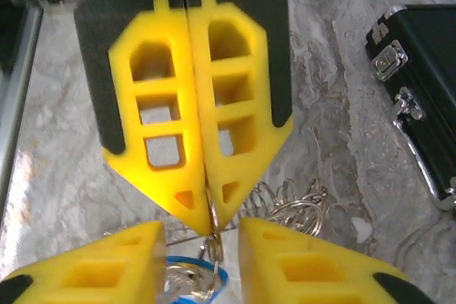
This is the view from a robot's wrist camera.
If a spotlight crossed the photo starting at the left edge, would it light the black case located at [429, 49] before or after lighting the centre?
After

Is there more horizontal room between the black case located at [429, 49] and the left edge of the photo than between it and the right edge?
Yes

